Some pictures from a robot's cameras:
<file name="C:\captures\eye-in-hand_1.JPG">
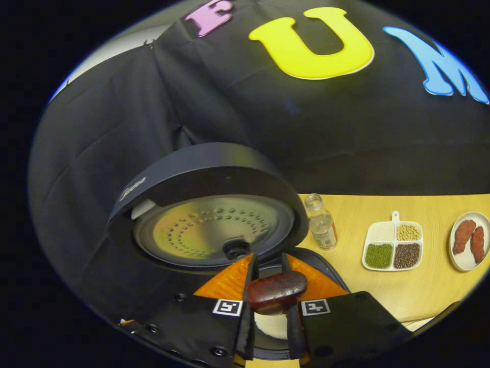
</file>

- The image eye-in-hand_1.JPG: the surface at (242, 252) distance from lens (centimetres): 21.6
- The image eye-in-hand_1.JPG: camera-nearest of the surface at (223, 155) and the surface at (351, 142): surface at (223, 155)
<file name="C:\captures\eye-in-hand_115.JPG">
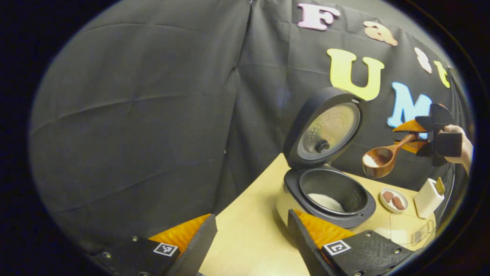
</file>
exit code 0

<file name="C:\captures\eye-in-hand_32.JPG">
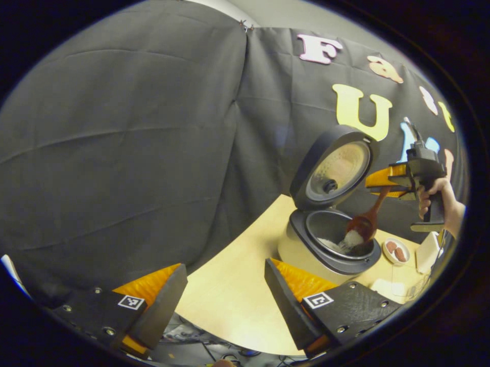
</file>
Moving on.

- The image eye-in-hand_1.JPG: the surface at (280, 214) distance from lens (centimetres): 18.7
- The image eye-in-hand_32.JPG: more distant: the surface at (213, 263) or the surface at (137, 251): surface at (137, 251)
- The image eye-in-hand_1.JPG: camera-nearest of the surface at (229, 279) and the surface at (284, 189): surface at (229, 279)
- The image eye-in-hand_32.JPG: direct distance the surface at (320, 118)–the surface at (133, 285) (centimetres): 95.6
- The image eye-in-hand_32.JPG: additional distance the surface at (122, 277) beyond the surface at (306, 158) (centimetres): 18.2
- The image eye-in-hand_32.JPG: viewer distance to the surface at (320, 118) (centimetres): 74.4
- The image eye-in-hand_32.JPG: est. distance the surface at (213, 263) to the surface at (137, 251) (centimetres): 50.7
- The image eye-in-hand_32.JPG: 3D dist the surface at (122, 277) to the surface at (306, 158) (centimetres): 98.0
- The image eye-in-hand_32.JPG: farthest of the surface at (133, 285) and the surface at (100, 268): surface at (100, 268)
